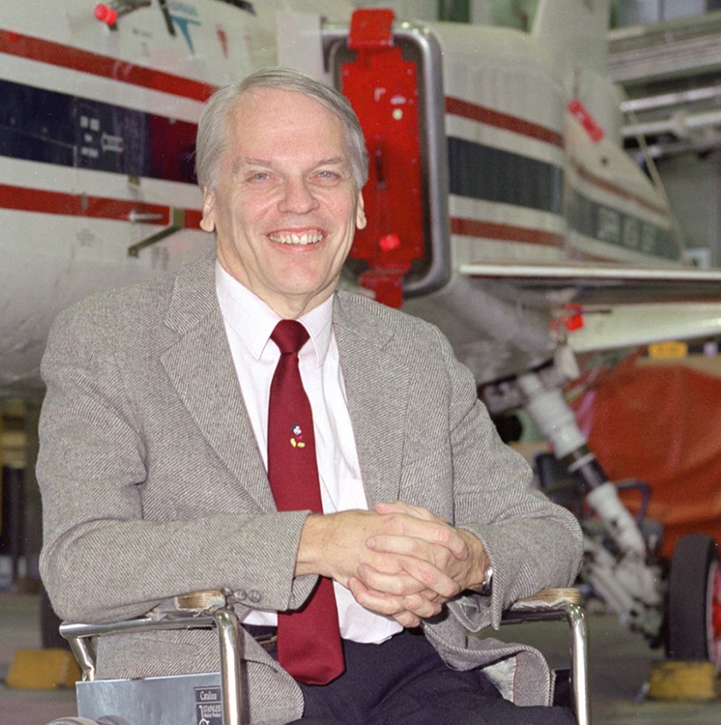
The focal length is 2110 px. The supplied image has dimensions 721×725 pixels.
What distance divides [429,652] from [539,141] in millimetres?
5808

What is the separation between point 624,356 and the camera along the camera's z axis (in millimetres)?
10668

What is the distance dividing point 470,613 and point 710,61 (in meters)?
15.4

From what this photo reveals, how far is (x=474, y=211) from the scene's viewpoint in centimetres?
781

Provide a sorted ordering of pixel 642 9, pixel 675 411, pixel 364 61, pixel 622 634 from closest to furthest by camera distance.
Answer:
pixel 364 61, pixel 622 634, pixel 675 411, pixel 642 9

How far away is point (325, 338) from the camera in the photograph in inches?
114

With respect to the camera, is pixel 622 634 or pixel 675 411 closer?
pixel 622 634

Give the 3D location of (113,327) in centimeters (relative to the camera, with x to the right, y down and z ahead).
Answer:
(-33, -5, 279)

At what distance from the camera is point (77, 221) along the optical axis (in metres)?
5.26

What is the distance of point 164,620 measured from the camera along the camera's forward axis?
2.57 m

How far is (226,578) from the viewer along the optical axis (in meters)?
2.52

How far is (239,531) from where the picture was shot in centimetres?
254

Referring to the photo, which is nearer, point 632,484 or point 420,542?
point 420,542

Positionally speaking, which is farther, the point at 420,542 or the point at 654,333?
the point at 654,333

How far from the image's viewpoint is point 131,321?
110 inches

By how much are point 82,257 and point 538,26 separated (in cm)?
498

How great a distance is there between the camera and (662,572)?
962cm

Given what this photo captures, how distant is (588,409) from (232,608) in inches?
484

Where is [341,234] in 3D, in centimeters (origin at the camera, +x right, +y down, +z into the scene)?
(-3, -17, 285)

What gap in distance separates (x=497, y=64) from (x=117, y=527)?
5718 mm

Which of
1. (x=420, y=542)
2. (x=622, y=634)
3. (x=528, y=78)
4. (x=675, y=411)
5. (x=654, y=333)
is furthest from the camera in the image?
(x=675, y=411)

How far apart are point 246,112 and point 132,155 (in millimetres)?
2683

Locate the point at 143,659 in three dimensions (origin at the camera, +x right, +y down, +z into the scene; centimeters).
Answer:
(-28, 38, 269)
